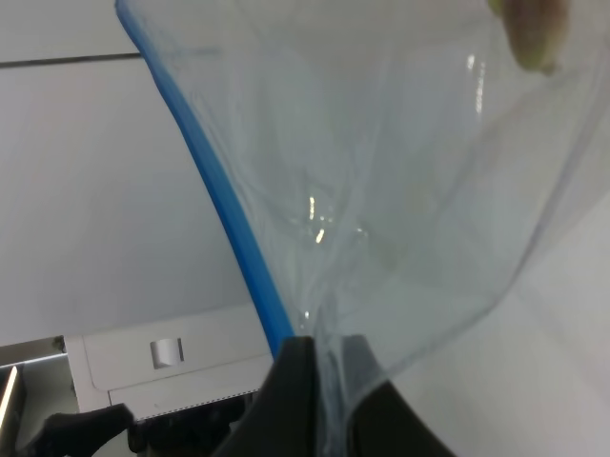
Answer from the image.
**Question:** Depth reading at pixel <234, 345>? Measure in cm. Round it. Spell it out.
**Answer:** ninety-six centimetres

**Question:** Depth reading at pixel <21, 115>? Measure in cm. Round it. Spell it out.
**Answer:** sixty-two centimetres

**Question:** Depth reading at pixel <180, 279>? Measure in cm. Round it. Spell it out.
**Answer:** seventy-four centimetres

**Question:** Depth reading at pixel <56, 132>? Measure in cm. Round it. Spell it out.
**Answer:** sixty-three centimetres

